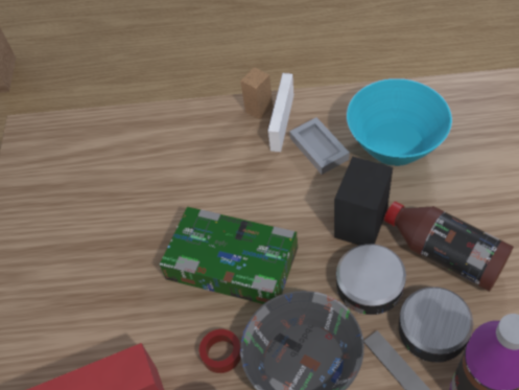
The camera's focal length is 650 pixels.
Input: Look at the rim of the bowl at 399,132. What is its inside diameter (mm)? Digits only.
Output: 139
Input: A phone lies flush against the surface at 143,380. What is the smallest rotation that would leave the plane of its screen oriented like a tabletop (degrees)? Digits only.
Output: 1
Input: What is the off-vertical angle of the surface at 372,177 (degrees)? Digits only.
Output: 90
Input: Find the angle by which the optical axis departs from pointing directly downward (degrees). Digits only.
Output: 36
